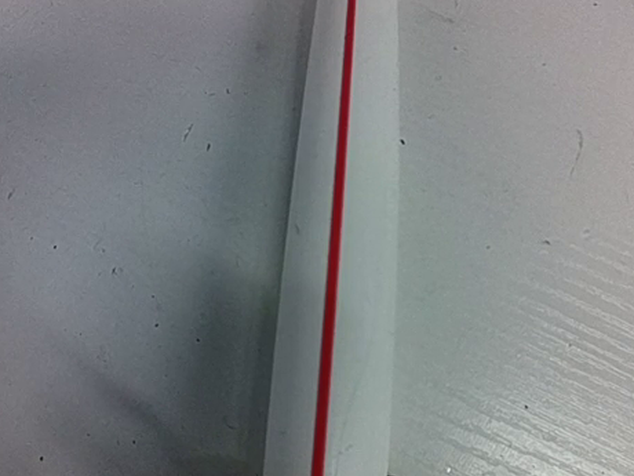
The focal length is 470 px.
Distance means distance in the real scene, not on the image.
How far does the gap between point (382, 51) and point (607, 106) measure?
0.073 m

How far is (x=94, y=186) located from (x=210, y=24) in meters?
0.073

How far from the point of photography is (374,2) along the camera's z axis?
143 millimetres

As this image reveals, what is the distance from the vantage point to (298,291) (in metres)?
0.108

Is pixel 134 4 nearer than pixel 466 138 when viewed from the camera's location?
No

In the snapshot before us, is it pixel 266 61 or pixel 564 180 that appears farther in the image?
pixel 266 61

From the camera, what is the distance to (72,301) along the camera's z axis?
125 mm

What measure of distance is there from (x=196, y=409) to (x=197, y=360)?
0.040ft

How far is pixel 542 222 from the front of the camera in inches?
4.45

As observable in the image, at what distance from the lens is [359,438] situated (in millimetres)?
91

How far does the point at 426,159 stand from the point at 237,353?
71 mm

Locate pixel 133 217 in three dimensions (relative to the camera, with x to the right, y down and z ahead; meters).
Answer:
(-0.055, -0.007, 0.132)

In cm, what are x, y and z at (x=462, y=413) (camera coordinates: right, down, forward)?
(3.3, 4.0, 9.8)

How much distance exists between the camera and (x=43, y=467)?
107 mm

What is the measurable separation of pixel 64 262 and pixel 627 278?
0.161 metres

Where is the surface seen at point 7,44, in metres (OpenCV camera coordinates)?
(-0.152, -0.097, 0.184)

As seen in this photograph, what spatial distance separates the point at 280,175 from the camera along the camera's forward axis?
12.9cm

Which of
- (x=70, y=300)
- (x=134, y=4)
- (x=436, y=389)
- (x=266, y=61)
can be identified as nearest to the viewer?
(x=436, y=389)

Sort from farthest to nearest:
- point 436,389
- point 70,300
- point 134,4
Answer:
point 134,4
point 70,300
point 436,389

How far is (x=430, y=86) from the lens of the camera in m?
0.134

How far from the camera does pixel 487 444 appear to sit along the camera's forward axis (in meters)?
0.095

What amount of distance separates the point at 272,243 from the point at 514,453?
80 mm

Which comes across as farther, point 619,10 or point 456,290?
point 619,10
